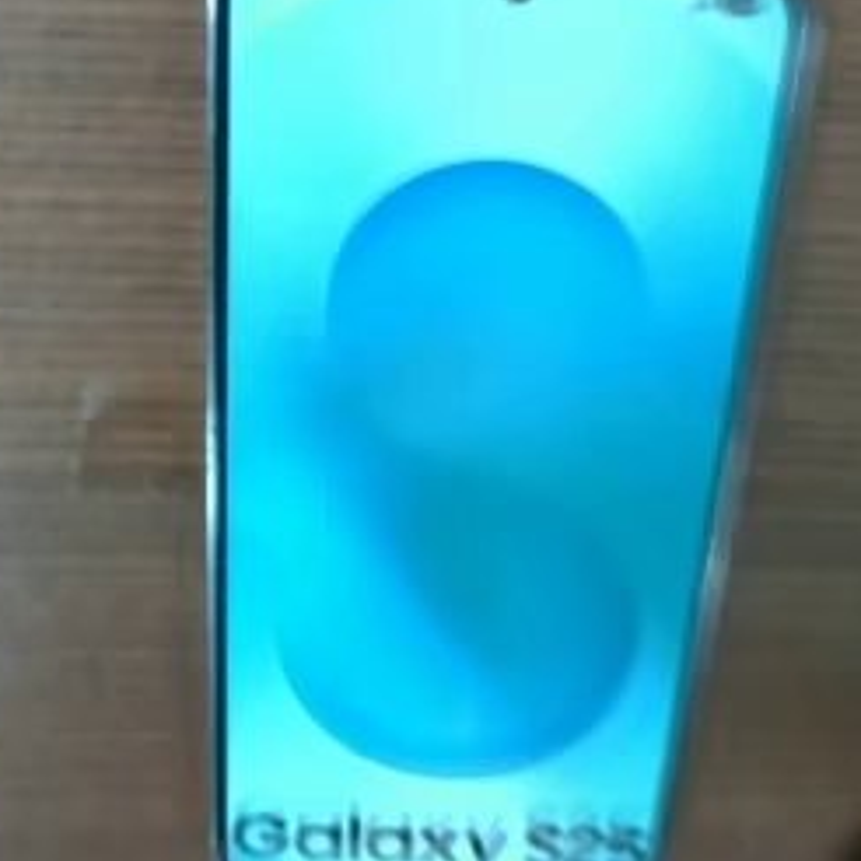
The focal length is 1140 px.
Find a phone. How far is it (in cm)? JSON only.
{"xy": [512, 106], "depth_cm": 13.8}
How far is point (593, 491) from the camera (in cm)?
15.6
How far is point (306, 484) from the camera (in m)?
0.15
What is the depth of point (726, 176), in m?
0.14
